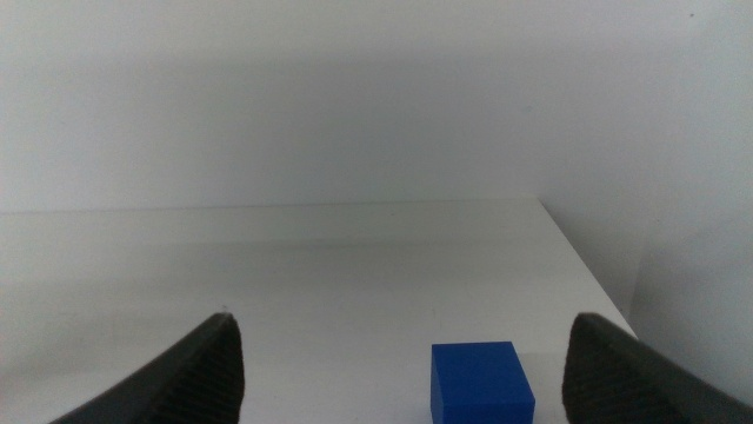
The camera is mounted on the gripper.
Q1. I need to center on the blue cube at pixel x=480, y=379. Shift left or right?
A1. right

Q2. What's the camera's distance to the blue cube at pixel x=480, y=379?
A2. 31.0 cm

